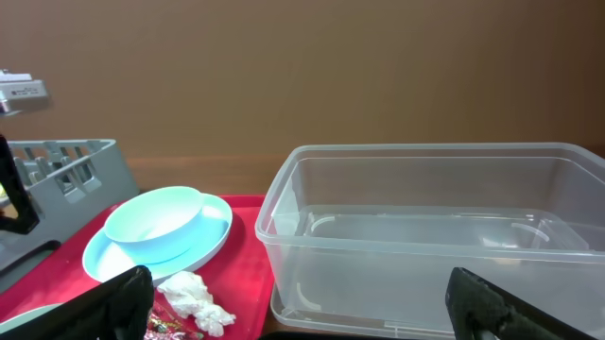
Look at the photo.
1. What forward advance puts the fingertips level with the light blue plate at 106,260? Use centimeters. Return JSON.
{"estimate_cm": 22.2}
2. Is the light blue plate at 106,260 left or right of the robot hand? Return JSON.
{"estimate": "left"}
